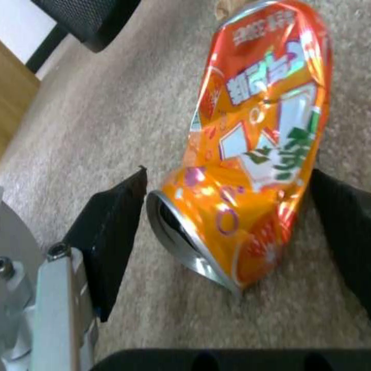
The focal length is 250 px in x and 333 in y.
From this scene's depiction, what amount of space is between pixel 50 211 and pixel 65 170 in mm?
49

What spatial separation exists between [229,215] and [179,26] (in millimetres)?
287

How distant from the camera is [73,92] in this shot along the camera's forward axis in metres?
0.544

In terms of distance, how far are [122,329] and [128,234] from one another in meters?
0.067

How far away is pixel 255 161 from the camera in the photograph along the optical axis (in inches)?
4.30

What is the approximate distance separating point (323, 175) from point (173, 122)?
0.148 m

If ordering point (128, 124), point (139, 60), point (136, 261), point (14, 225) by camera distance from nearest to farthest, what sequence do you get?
point (136, 261) < point (14, 225) < point (128, 124) < point (139, 60)

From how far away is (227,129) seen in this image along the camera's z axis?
0.415ft

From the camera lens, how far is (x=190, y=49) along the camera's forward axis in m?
0.278

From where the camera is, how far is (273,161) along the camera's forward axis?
0.343ft

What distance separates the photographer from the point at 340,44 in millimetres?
147

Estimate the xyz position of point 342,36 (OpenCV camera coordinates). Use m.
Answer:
(0.098, -0.070, 0.148)

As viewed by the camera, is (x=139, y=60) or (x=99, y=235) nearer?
(x=99, y=235)

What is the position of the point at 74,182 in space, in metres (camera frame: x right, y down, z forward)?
(-0.136, -0.003, 0.323)

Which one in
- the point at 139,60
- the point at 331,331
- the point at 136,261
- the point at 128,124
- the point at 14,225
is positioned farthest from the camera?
the point at 139,60

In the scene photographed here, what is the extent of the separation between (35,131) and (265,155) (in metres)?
0.640

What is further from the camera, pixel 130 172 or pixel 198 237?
pixel 130 172

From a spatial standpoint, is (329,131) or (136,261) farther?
(136,261)

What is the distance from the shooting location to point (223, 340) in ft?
0.386

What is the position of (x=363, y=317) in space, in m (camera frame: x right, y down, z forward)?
(0.067, 0.037, 0.087)

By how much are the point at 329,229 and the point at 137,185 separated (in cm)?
9.5

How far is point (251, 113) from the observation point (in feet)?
0.389

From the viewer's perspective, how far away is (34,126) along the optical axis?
654 mm
